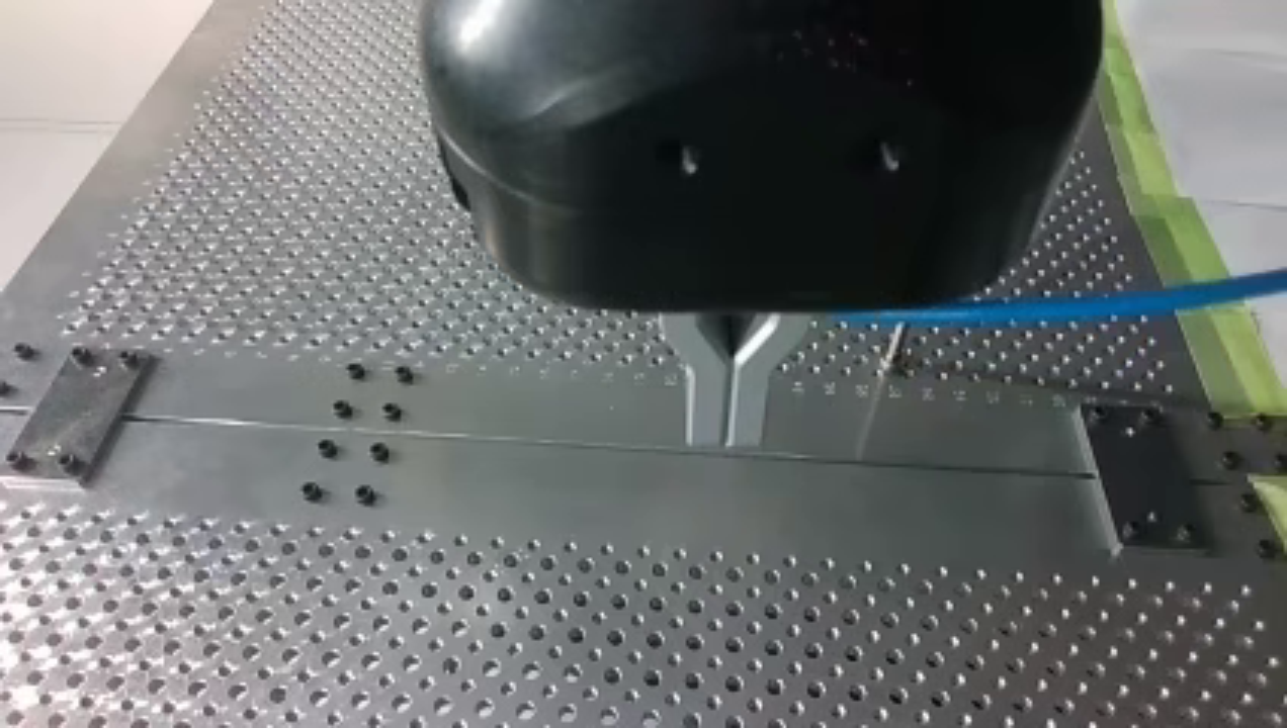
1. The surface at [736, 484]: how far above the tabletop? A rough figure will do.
It's 0 centimetres up.
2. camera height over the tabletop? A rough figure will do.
The camera is at 44 centimetres.
